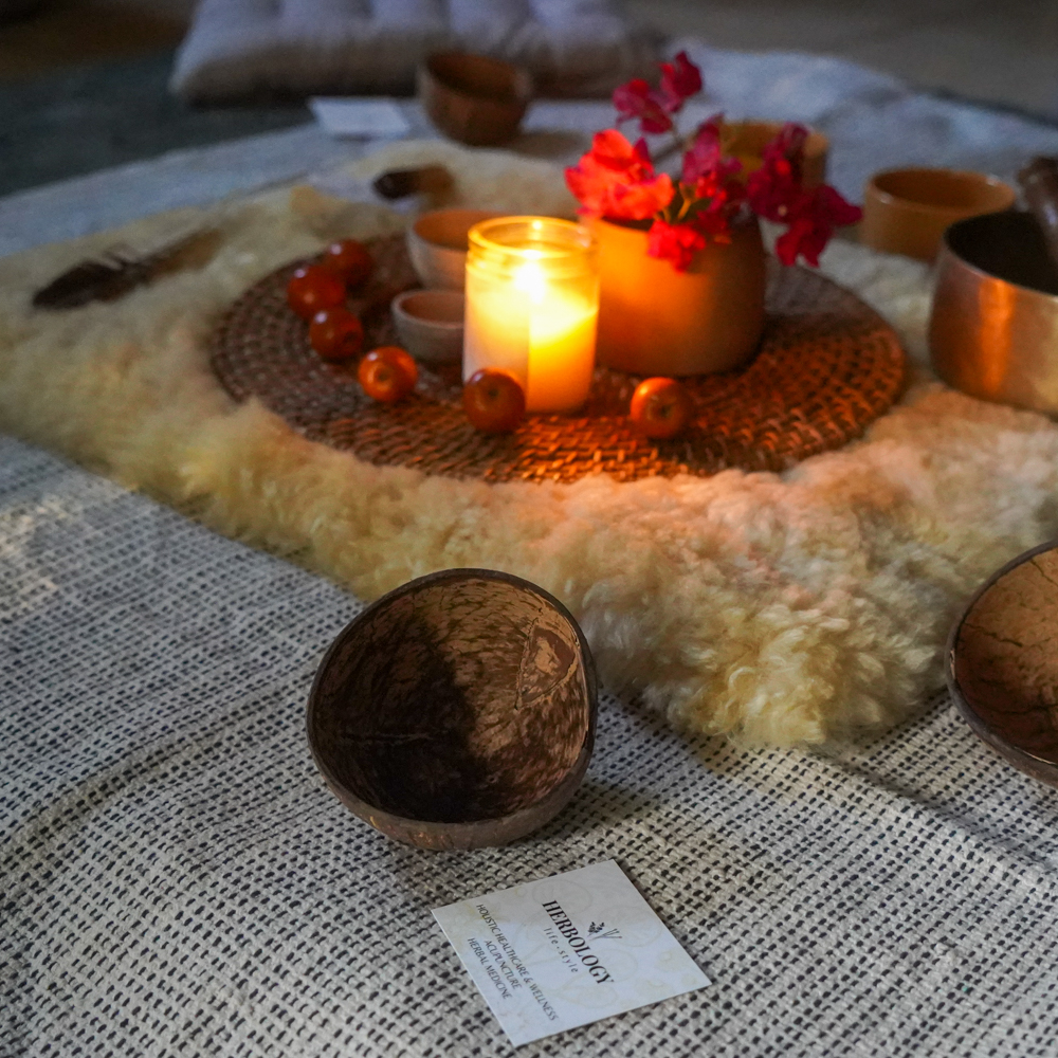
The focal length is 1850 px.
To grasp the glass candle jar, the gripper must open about 6.4 cm.
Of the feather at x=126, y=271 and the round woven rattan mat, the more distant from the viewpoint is the feather.
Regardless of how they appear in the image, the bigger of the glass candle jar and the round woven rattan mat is the round woven rattan mat.
